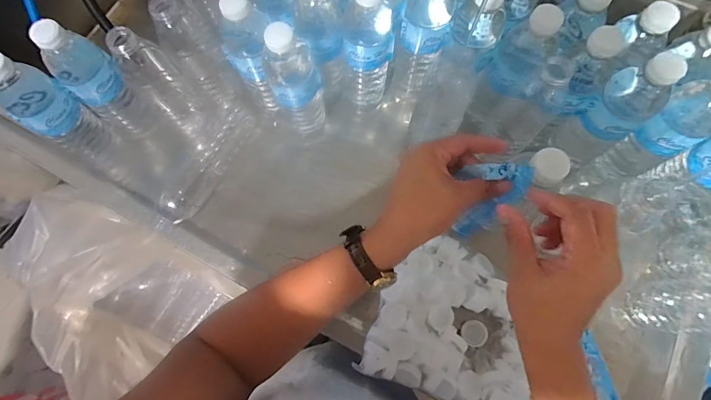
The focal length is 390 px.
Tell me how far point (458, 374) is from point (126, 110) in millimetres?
574

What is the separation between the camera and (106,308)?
2.973 feet

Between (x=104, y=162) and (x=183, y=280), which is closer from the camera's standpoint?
(x=104, y=162)

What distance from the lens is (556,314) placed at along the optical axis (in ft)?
0.97

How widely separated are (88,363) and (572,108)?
3.129 ft

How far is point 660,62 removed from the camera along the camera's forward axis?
38.7 centimetres

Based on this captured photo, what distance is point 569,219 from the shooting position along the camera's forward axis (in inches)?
11.38

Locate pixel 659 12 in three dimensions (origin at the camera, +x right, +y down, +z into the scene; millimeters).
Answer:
(309, -192, 409)

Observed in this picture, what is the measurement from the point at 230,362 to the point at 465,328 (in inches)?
11.96

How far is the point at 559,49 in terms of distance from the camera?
44.6 centimetres

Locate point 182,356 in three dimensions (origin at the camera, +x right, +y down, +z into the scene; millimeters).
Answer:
(-148, 133, 325)

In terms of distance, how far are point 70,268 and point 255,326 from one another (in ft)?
2.08

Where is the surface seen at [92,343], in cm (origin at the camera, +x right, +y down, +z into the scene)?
(-53.0, 28.8, 75.8)

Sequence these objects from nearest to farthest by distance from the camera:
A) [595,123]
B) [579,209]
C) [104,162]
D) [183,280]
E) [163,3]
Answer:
[579,209], [163,3], [595,123], [104,162], [183,280]

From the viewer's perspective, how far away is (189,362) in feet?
1.04

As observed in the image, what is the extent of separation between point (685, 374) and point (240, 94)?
70.7cm

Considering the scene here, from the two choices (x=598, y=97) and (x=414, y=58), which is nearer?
(x=598, y=97)

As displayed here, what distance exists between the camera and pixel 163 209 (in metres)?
0.52

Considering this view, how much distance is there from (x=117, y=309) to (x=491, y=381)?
87.6 centimetres

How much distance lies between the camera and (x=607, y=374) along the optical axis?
498 millimetres

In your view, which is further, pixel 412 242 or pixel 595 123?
pixel 595 123

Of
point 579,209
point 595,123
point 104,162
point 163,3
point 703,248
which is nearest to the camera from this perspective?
point 579,209

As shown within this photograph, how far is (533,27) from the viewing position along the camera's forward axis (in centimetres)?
41.0
